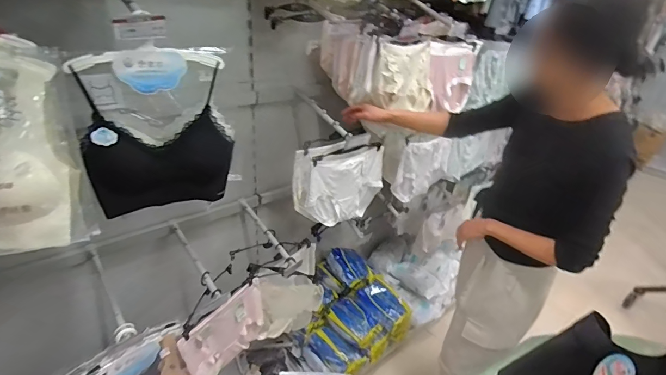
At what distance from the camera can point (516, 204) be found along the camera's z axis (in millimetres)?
1108

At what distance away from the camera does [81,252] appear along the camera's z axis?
3.724ft

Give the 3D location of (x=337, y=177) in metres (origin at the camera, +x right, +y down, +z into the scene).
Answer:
(0.018, -0.035, 1.327)

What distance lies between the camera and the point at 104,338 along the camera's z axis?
1307mm

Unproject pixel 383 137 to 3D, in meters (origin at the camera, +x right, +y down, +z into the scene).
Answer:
(0.212, -0.206, 1.585)

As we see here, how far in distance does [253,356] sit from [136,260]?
715 mm

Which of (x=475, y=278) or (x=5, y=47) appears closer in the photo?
(x=5, y=47)

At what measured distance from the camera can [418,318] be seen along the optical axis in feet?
6.59

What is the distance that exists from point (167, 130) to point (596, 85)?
1.11 meters

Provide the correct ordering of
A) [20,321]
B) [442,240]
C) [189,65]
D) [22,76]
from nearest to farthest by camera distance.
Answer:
[22,76] → [189,65] → [20,321] → [442,240]

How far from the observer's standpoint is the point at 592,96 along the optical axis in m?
1.05

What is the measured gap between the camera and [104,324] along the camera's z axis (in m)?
1.29

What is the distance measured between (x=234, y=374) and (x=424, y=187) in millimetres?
1166

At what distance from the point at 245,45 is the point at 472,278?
41.53 inches

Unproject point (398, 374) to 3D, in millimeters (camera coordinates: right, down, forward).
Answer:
(306, 870, 1760)

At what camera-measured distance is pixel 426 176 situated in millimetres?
1729

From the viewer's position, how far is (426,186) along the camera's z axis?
1770mm

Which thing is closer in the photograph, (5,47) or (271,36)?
(5,47)

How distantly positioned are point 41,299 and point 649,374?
1.39 m

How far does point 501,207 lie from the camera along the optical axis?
1.17m

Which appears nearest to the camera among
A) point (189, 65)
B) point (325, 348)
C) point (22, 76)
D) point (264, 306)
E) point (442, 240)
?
point (22, 76)

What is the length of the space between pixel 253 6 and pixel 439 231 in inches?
56.42

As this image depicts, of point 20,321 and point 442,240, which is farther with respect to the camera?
point 442,240
